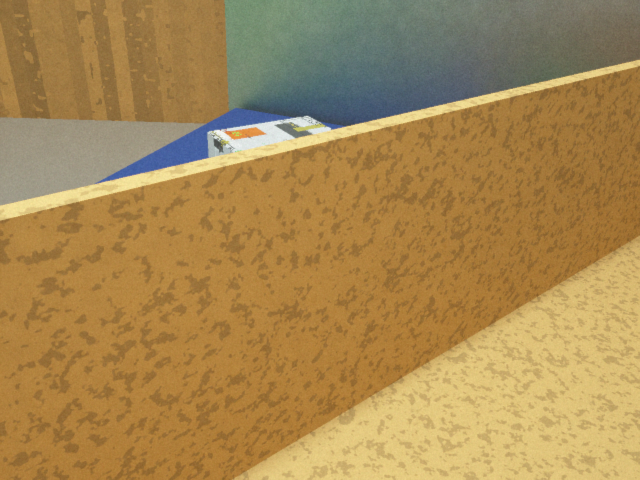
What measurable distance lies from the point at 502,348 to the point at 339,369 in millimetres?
94

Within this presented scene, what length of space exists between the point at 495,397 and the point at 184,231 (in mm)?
159

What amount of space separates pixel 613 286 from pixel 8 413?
0.979 ft

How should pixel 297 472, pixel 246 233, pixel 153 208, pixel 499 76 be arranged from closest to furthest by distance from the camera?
pixel 153 208 → pixel 246 233 → pixel 297 472 → pixel 499 76

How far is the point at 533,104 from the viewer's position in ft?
0.725

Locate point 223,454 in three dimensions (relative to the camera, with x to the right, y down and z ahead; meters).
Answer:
(-0.032, 0.072, 0.190)

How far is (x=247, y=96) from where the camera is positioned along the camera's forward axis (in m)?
0.575

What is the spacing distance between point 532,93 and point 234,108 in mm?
415

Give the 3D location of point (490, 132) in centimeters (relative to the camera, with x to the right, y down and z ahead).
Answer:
(6.3, -4.0, 21.0)

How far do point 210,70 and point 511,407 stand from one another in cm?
312.4

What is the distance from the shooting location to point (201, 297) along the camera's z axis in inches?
6.10

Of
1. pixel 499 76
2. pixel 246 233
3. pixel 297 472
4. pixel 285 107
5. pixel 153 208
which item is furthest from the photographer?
pixel 285 107

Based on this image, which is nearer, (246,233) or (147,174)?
(147,174)

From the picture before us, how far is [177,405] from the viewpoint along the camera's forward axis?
0.546 feet

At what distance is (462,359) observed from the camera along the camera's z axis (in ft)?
0.846

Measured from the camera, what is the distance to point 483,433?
0.726 ft

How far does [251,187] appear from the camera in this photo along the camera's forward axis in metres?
0.150

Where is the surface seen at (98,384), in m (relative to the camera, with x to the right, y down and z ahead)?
(-0.057, 0.037, 0.145)

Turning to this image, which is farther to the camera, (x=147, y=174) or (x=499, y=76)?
(x=499, y=76)

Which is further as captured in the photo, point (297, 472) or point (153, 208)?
point (297, 472)

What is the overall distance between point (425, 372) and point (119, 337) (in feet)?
0.484

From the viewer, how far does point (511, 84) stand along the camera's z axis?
1.568 feet

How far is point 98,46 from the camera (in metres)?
3.034
